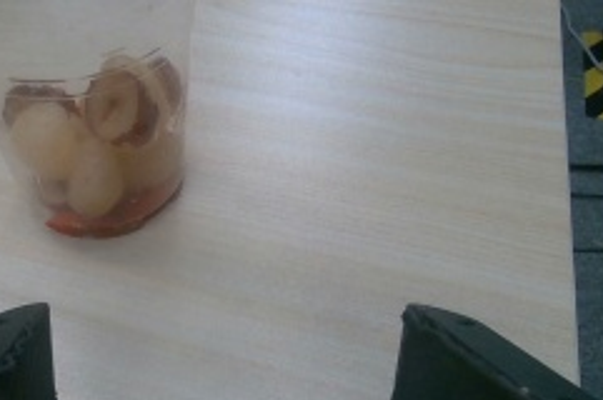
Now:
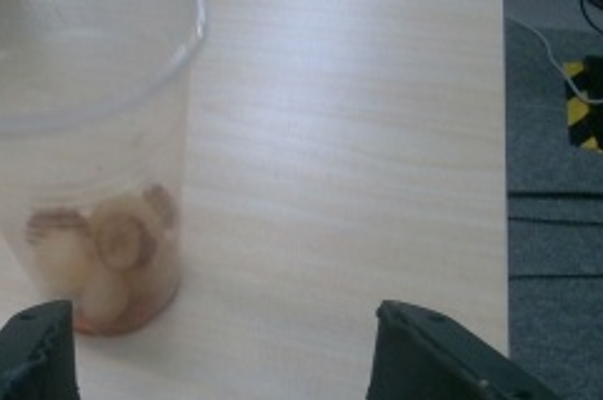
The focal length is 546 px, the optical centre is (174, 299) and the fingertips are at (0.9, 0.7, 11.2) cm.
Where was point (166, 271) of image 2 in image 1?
[168, 161]
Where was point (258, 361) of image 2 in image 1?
[276, 266]
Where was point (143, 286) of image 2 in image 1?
[142, 176]
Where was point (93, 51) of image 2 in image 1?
out of view
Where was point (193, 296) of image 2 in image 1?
[200, 196]
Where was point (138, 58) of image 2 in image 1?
out of view
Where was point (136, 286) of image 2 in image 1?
[133, 175]
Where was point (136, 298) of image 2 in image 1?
[133, 190]
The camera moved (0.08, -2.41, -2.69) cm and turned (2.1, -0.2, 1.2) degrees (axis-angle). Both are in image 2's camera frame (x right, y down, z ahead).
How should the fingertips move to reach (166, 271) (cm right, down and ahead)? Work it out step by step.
In image 1: (168, 161)
Lens distortion: small
Without the rotation = (168, 161) rotated by (-2.1, 0.2, -1.2) degrees = (167, 182)
Parallax in y = 182 - 271 = -89 px
Pixels from centre = 182 - 299 = -117 px
Depth = (focal length × move down - pixels from centre × move ahead) / parallax = (546 × (-2.41) - (-117) × (-2.69)) / (-89) = (-1315.86 - 314.73) / (-89) = -1630.59 / (-89) = 18.3 cm
Right of the camera = (x - centre x) × depth / focal length = (166 - 174) × 18.3 / 546 = -0.3 cm
Down from the camera = (y - centre y) × depth / focal length = (271 - 299) × 18.3 / 546 = -0.9 cm
From the fingertips = (right, down, depth) - fingertips = (-0.3, -0.9, 18.3) - (0.9, 0.7, 11.2) = (-1.2, -1.6, 7.1) cm
Between the fingers? no
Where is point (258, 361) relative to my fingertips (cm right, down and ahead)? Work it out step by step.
In image 1: (276, 266)
Lens distortion: small
Without the rotation = (276, 266) rotated by (-2.1, 0.2, -1.2) degrees = (277, 284)
Parallax in y = 284 - 361 = -77 px
Pixels from centre = 284 - 299 = -15 px
Depth = (focal length × move down - pixels from centre × move ahead) / parallax = (546 × (-2.41) - (-15) × (-2.69)) / (-77) = (-1315.86 - 40.35) / (-77) = -1356.21 / (-77) = 17.6 cm
Right of the camera = (x - centre x) × depth / focal length = (258 - 174) × 17.6 / 546 = 2.7 cm
Down from the camera = (y - centre y) × depth / focal length = (361 - 299) × 17.6 / 546 = 2.0 cm
From the fingertips = (right, down, depth) - fingertips = (2.7, 2.0, 17.6) - (0.9, 0.7, 11.2) = (1.8, 1.3, 6.4) cm
Between the fingers? no
